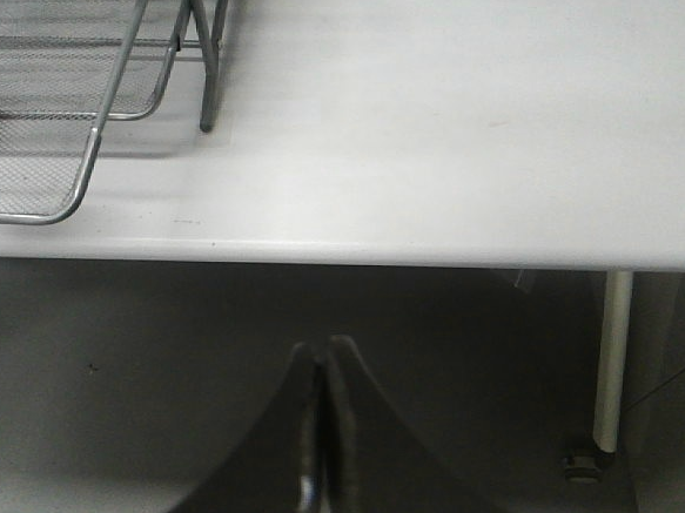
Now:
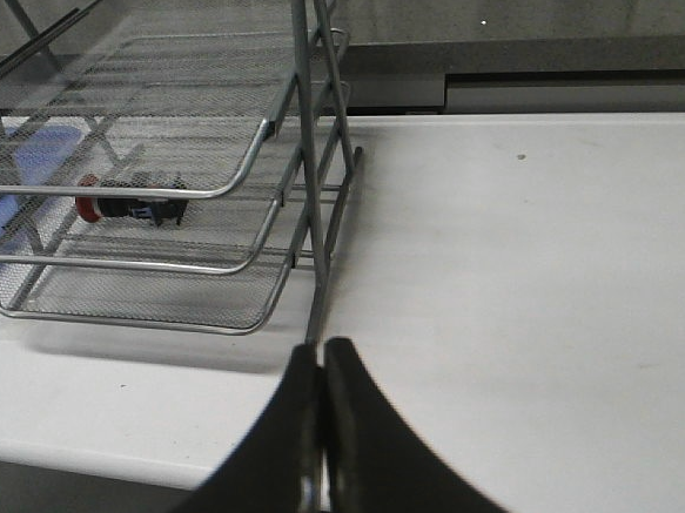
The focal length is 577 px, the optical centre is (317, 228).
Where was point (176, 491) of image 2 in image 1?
[93, 263]
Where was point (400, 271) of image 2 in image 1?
[288, 58]
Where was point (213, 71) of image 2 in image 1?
out of view
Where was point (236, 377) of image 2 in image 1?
[137, 163]
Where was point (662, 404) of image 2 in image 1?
[507, 154]
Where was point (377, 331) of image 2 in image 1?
[268, 114]
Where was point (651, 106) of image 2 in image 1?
out of view
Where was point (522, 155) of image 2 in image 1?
out of view
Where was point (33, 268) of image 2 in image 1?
out of view
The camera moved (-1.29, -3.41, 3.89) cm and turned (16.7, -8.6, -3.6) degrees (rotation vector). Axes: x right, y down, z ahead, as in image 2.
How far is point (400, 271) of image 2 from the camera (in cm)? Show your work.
Match in image 1: (288, 58)
Lens distortion: small
Corrected for the turn = (288, 58) rotated by (-16.7, 8.6, 3.6) degrees = (380, 232)
Parallax in y = 232 - 271 = -39 px
Pixels from centre = 232 - 228 = 4 px
Depth = (focal length · move down - pixels from centre · move ahead) / parallax = (577 · (-3.41) - 4 · 3.89) / (-39) = (-1967.57 - 15.56) / (-39) = -1983.13 / (-39) = 50.8 cm
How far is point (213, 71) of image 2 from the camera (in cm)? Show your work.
Match in image 1: out of view, so can't triangulate
Estimated depth ≈ 51.0 cm
